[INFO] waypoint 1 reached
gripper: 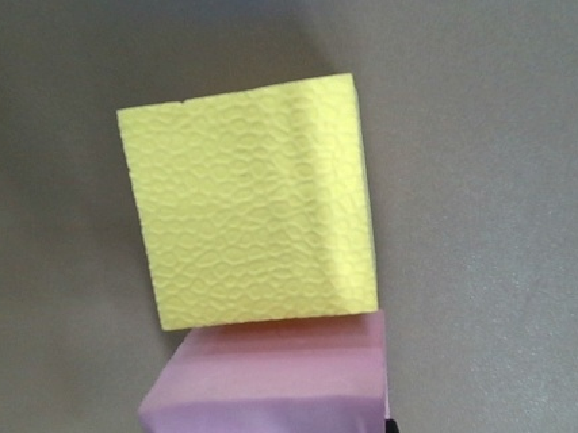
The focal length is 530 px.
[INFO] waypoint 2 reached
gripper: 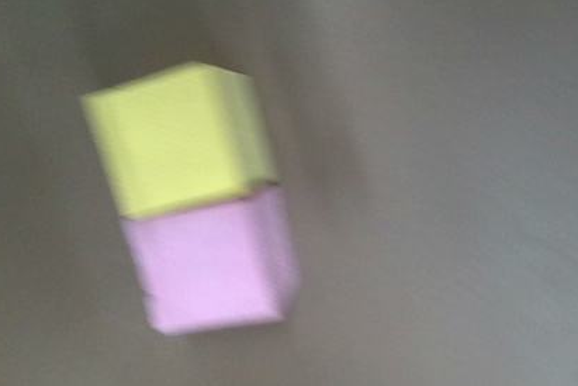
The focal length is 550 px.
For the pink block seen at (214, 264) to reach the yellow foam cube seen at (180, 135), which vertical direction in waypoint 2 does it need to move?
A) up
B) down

A) up

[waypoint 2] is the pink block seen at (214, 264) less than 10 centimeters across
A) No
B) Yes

B) Yes

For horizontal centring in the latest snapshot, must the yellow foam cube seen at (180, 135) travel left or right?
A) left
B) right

B) right

